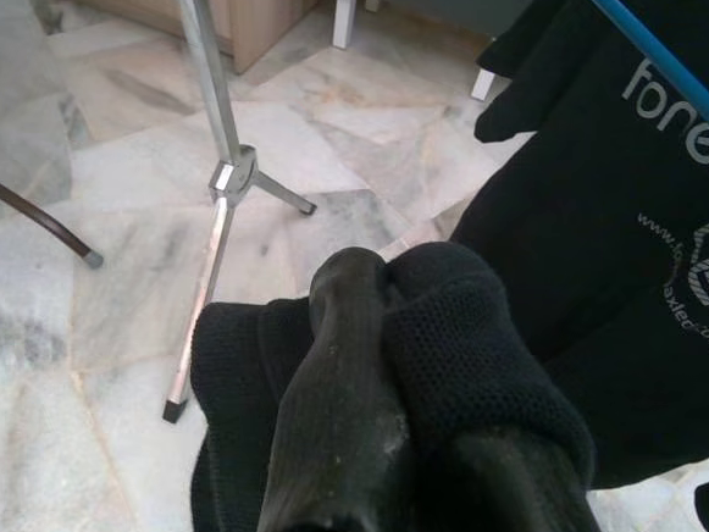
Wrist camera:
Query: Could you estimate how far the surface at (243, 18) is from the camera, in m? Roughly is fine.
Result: 1.06 metres
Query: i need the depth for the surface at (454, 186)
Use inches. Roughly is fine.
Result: 42 inches
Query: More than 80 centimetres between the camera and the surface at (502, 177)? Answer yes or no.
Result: no
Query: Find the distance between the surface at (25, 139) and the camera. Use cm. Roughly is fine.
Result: 95 centimetres
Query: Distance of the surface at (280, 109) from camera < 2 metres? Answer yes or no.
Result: yes
